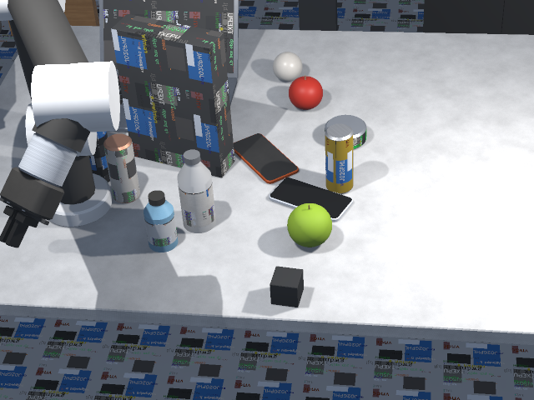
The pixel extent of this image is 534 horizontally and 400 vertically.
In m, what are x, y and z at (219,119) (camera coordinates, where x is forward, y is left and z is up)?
(2.050, 0.092, 0.154)

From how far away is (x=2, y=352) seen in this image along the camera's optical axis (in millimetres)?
2766

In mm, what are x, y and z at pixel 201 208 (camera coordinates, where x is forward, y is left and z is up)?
(1966, 120, -16)

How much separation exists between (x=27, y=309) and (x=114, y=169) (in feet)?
1.041

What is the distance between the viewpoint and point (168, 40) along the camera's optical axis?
6.459ft

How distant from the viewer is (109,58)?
95.34 inches

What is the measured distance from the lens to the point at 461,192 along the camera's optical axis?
80.89 inches

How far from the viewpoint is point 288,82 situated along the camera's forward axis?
2.383 m

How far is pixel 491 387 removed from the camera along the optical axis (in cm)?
259.3

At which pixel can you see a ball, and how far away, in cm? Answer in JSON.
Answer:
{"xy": [287, 67], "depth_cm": 234.0}

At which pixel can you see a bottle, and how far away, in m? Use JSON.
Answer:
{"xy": [160, 222], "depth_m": 1.921}

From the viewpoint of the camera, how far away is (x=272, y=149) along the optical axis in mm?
2180

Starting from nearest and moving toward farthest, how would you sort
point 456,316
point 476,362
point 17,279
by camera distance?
point 456,316 < point 17,279 < point 476,362

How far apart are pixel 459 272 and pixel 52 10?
2.697ft

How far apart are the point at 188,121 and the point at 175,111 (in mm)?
31

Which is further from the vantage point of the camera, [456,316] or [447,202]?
[447,202]

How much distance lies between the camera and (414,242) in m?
1.951

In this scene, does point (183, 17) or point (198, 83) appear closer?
point (198, 83)

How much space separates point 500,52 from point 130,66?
0.883 m
